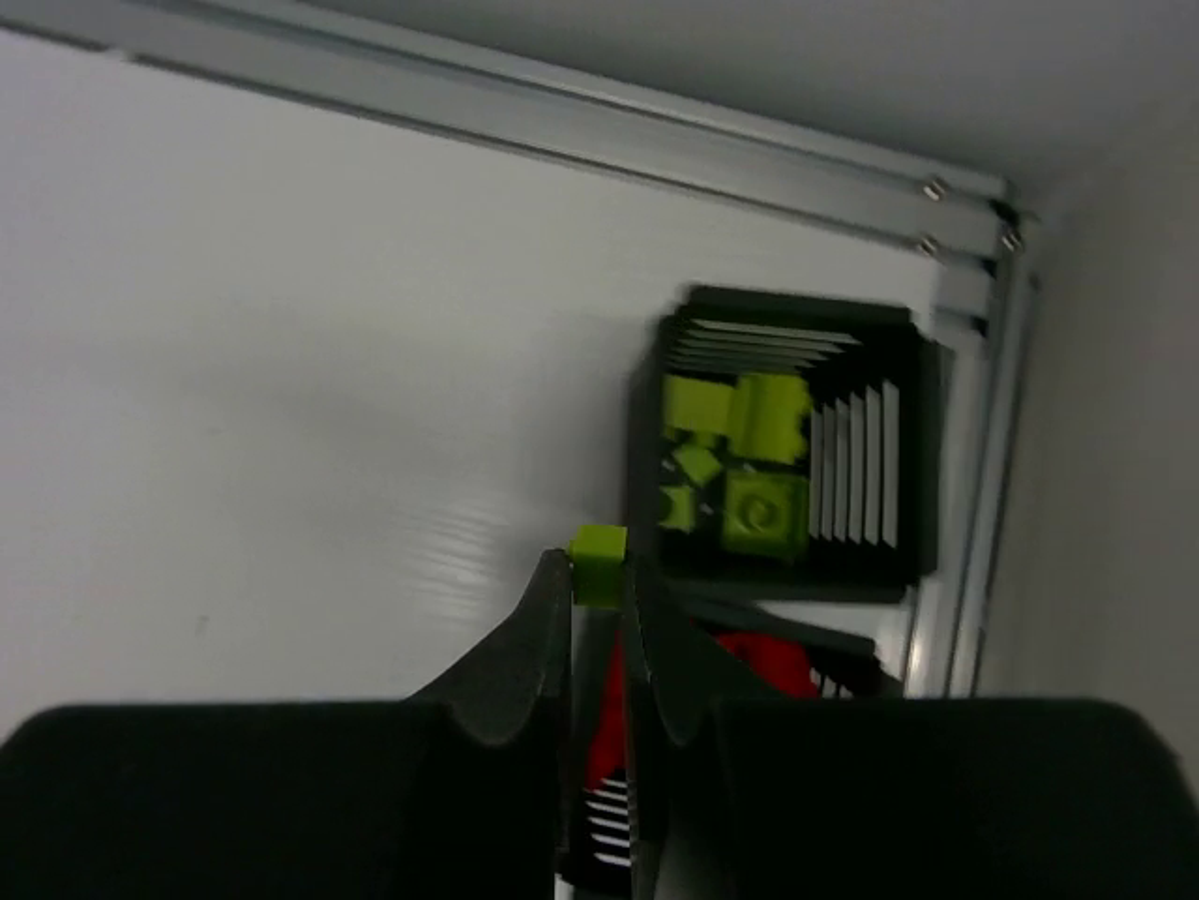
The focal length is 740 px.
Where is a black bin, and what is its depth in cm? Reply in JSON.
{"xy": [855, 495], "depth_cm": 24.8}
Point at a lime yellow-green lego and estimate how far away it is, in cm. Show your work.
Position in the image: (772, 404)
Opposite edges: (765, 460), (773, 374)
Apparent span = sqrt((773 - 765)**2 + (460 - 374)**2) = 86 px
Real span ~ 3.1 cm
Distance from the camera = focal length * real span / apparent span = 740 * 3.1 / 86 = 26.7 cm
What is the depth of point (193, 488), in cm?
28.8
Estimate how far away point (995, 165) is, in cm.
35.1
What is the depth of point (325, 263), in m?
0.299
